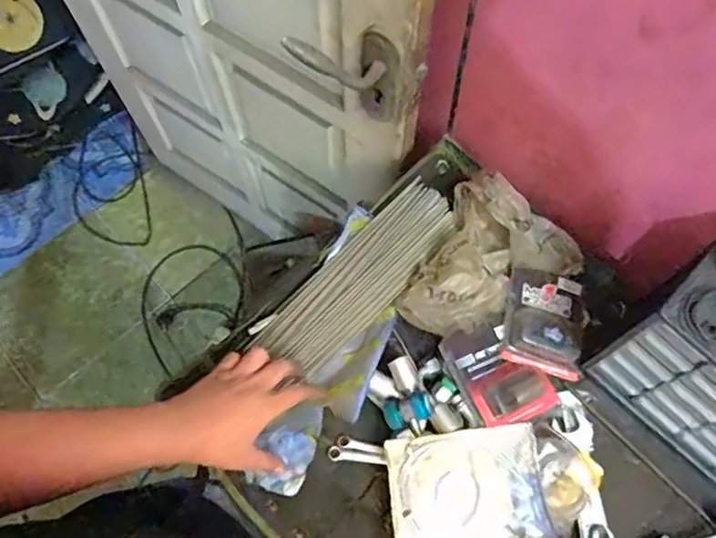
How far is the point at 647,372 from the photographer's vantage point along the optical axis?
0.616 metres

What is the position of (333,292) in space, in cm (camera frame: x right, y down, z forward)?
(-3.0, 2.9, 73.0)

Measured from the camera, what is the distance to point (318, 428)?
65.5 cm

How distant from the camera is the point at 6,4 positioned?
4.234 ft

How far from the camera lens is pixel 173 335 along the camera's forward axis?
1.491 m

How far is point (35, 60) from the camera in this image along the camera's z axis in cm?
140.0

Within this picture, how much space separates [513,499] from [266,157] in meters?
0.821

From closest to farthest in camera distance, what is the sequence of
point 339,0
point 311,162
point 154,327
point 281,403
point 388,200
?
point 281,403, point 339,0, point 388,200, point 311,162, point 154,327

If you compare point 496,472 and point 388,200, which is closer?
point 496,472

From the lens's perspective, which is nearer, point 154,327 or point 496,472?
point 496,472

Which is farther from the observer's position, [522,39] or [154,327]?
[154,327]

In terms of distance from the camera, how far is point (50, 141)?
1611 millimetres

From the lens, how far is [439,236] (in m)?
0.759

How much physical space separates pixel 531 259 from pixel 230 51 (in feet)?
1.853

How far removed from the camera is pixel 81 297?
1.524 meters

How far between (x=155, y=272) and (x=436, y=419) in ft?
3.615

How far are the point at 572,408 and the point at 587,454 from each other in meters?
0.053

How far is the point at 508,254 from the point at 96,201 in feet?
4.410

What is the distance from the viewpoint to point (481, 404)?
66.9 cm

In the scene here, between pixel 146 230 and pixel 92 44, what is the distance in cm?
48.4

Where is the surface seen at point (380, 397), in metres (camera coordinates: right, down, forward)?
(0.026, 0.147, 0.676)

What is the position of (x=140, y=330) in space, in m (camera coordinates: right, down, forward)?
(-0.552, 0.156, 1.490)

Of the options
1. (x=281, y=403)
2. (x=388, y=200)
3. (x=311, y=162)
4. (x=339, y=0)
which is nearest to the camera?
(x=281, y=403)
